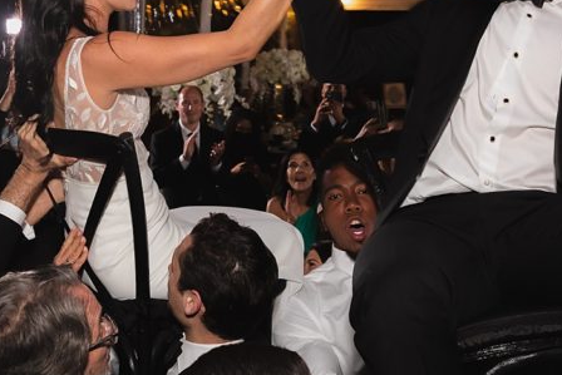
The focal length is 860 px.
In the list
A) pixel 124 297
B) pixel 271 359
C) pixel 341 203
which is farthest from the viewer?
pixel 341 203

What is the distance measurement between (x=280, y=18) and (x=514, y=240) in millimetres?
760

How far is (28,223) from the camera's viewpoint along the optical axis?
263 centimetres

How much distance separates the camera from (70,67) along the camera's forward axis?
2.47 m

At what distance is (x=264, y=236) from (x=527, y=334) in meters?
1.25

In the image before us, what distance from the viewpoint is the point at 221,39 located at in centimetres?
222

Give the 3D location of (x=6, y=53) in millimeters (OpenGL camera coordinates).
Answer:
(-1117, 547, -3439)

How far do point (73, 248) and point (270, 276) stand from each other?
1.91 feet

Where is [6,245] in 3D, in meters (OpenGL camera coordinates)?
(-0.79, -0.17, -2.44)

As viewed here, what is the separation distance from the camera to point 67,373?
190 cm

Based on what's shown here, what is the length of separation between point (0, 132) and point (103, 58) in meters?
0.63

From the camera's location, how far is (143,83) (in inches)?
94.8

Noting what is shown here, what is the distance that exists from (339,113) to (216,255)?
249 inches

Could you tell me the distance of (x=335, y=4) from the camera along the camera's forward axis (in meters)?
2.09

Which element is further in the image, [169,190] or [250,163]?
[250,163]

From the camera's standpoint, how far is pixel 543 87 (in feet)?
6.99

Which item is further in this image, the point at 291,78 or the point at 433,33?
the point at 291,78

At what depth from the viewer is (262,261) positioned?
248 centimetres

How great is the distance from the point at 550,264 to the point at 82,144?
120 cm

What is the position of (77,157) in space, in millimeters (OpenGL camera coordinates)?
(-556, 82, -2309)

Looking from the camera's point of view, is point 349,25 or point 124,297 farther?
point 124,297

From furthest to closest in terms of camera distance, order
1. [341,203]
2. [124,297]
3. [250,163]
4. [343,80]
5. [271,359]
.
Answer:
1. [250,163]
2. [341,203]
3. [124,297]
4. [343,80]
5. [271,359]

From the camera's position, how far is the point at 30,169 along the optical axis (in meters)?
2.43
